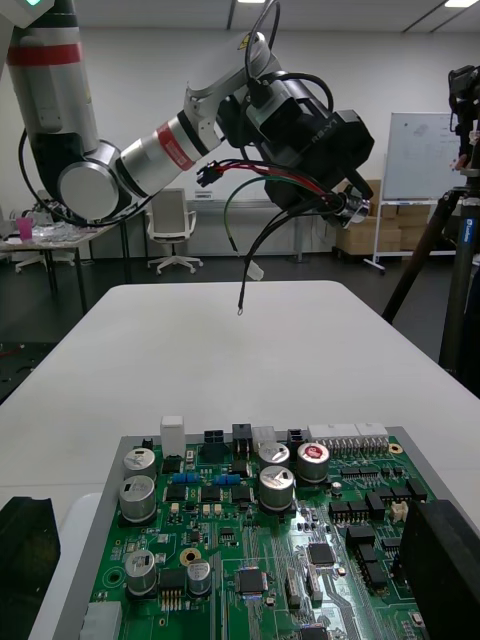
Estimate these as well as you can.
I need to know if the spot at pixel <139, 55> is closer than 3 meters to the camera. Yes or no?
no

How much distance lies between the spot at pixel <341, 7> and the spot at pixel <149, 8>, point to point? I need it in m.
about 1.93 meters

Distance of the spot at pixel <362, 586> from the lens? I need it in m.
about 0.16 meters

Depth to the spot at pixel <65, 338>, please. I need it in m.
about 0.82 meters

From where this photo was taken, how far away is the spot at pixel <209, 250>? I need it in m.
about 5.17 meters

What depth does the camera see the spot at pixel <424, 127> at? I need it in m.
about 4.00 meters

